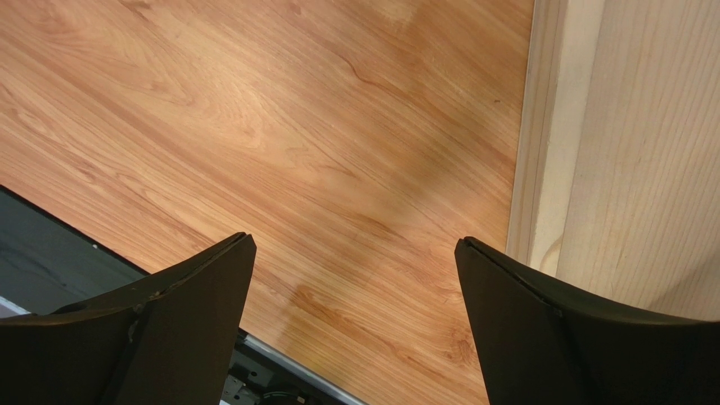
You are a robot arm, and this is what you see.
between the point at 324,163 and the point at 64,252 which is further from camera point at 64,252
Let me know the depth of the point at 387,370. (in millimeters) A rough figure will do. Leave out the unit. 329
Taking the point at 367,64 as the closer one, how much farther is the point at 327,319? (in millimeters) A rough figure will do. Leave out the unit. 80
